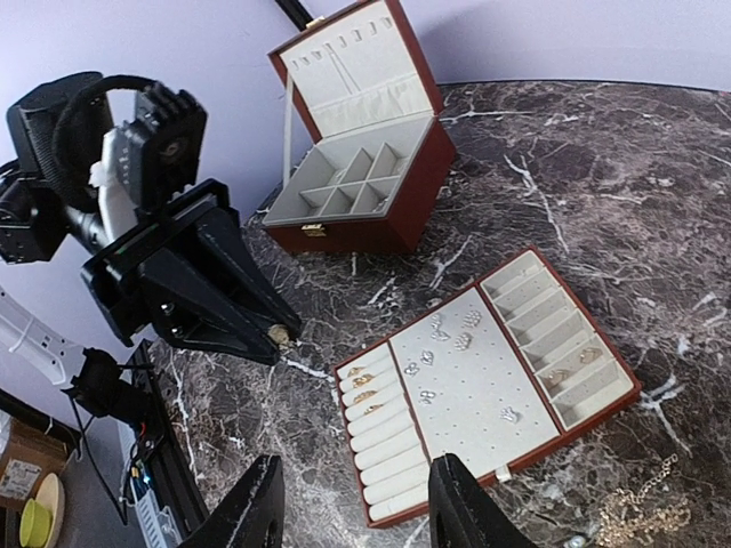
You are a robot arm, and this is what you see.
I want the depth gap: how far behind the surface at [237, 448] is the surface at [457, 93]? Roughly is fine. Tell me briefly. Roughly 18 cm.
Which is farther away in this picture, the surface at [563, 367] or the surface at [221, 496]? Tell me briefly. Farther: the surface at [221, 496]
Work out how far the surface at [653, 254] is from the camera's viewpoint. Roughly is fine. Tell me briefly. Roughly 25 cm.
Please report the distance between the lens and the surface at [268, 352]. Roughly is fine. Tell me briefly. Somewhere near 18 cm.
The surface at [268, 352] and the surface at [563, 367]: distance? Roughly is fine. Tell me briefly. ~20 cm
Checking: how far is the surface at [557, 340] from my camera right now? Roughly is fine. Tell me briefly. Depth: 26 cm.
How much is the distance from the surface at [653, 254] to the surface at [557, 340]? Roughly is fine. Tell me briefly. Somewhere around 11 cm.
